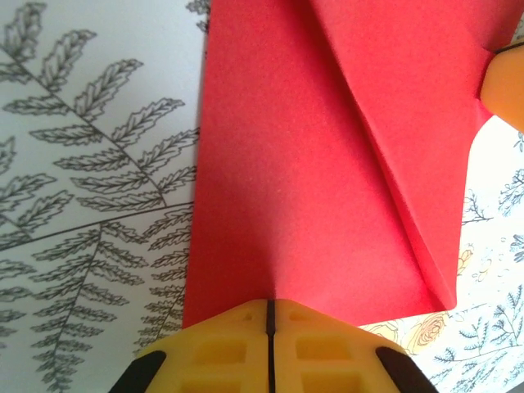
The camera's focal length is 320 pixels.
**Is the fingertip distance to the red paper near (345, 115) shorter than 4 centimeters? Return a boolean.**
False

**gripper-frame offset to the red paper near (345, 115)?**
1.8 centimeters to the right; 5.5 centimeters up; 1.2 centimeters forward

